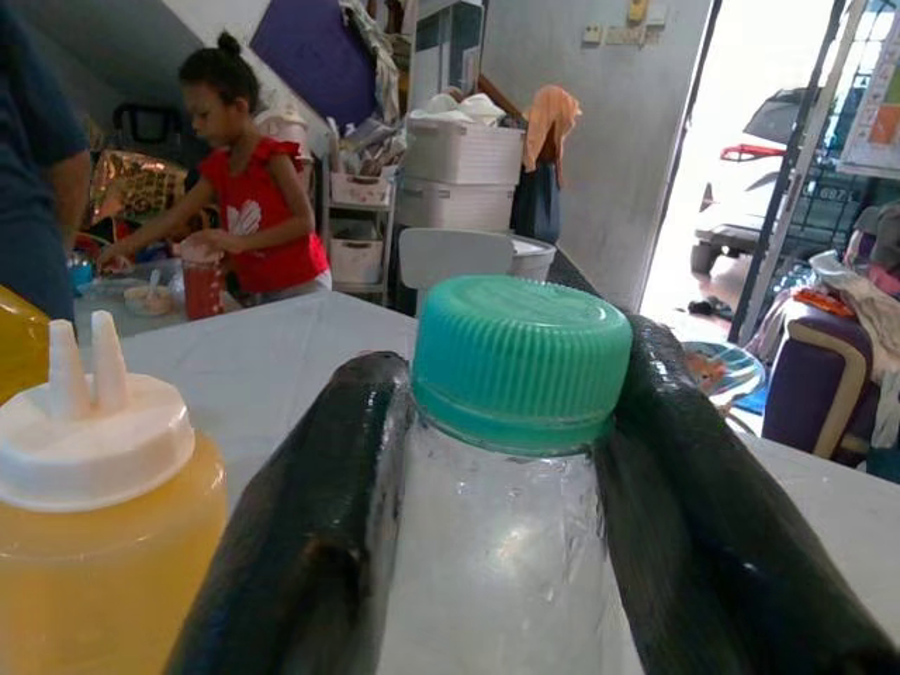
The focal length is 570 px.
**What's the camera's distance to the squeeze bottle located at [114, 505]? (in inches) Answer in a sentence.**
The squeeze bottle located at [114, 505] is at a depth of 4.7 inches.

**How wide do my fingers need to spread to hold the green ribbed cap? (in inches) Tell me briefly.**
The green ribbed cap measures 1.1 inches across.

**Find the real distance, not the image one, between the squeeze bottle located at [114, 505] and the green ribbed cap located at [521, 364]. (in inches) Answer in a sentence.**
A string stretched from the squeeze bottle located at [114, 505] to the green ribbed cap located at [521, 364] would measure 3.9 inches.

